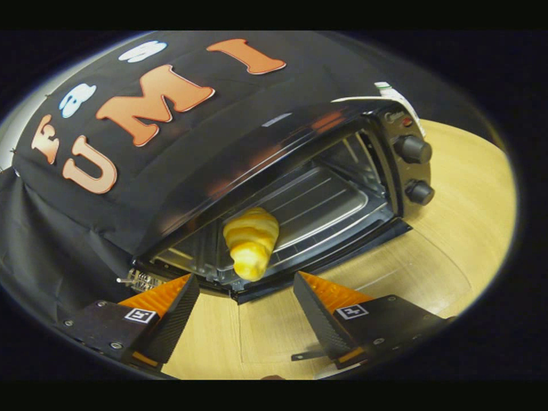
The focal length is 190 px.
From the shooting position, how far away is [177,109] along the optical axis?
0.482 meters

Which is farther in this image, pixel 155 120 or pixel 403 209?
pixel 155 120

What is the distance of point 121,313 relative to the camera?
0.054 m

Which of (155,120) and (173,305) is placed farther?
(155,120)

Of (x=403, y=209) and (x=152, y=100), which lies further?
(x=152, y=100)

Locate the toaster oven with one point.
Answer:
(308, 172)

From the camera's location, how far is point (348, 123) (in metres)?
0.143

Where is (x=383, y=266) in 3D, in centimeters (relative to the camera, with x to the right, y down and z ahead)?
(14.7, 8.7, 20.0)

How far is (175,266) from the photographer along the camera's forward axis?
222mm

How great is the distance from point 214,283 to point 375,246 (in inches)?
9.87

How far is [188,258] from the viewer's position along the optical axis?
0.249 metres

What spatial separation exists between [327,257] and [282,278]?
0.077m

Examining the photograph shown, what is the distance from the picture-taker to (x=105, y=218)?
641mm

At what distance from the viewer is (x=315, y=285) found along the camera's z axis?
0.392ft

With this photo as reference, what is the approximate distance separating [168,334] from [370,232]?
0.811ft

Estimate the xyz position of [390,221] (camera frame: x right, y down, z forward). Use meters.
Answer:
(0.157, 0.022, 0.214)

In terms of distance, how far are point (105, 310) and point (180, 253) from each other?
7.83 inches

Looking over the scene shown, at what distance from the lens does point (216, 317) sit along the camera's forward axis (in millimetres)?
276
